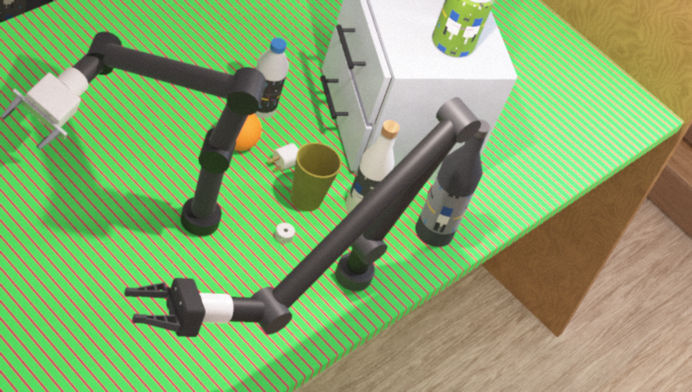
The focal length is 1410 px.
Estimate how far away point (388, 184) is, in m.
2.298
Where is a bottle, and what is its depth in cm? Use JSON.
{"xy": [374, 165], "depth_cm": 256.0}
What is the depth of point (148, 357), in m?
2.361
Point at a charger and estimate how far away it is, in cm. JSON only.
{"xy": [284, 157], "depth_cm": 267.8}
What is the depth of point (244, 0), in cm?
298.4
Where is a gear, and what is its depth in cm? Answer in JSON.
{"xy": [285, 233], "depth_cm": 257.9}
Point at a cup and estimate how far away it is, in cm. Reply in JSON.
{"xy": [313, 175], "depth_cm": 255.6}
